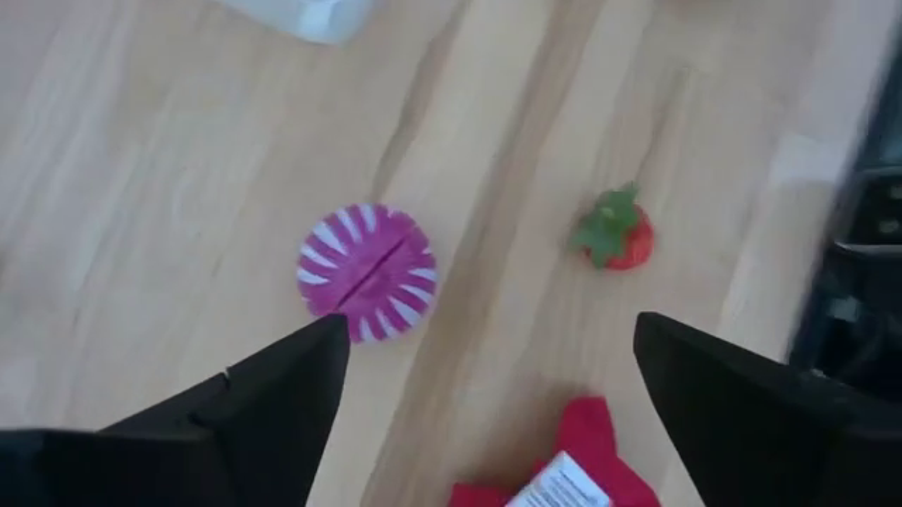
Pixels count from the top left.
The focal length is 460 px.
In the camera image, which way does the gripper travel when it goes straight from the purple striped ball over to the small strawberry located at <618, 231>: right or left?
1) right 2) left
1
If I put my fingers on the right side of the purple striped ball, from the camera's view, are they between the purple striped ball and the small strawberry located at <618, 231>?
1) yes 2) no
1
